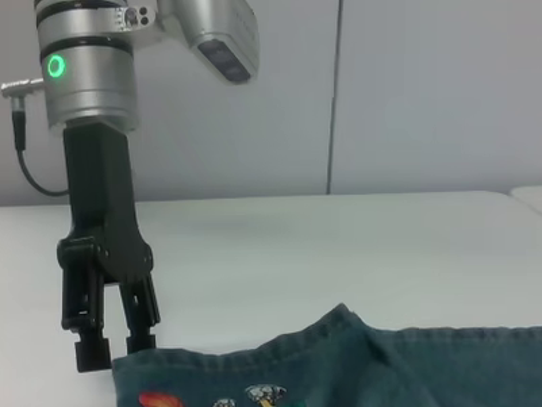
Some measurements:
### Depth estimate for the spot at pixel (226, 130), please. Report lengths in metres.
I'd estimate 0.783 m.

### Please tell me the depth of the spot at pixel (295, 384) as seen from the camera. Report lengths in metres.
Depth: 0.453 m.

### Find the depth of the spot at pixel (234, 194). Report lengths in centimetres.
Looks like 80.9 cm.

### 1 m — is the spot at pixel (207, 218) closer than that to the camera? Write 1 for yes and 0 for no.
1

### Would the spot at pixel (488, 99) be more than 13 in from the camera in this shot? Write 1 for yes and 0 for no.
1

